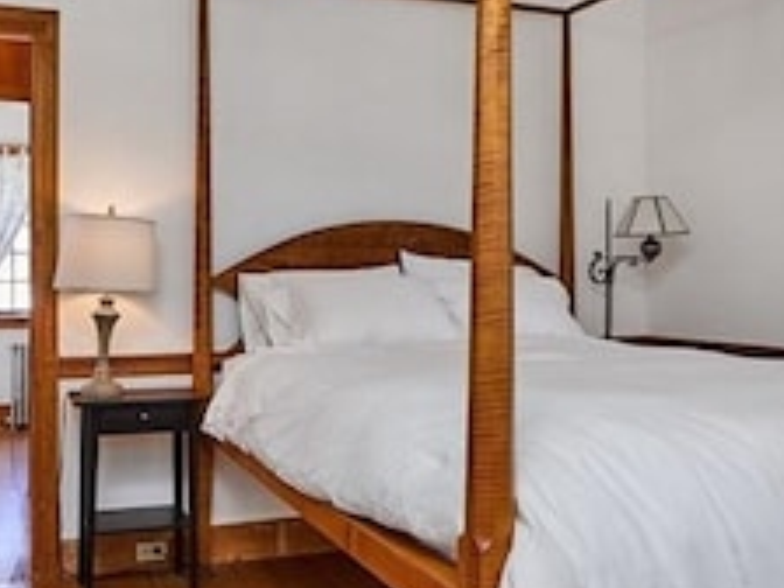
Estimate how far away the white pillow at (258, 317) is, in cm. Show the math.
Endpoints: (254, 273), (257, 350)
Real size ≈ 28.0 cm
Size in pixels = sqrt((257 - 254)^2 + (350 - 273)^2) = 77 px
Focal length ≈ 920 px
Depth = focal length * real size / size in pixels = 920 * 28.0 / 77 = 334.5 cm
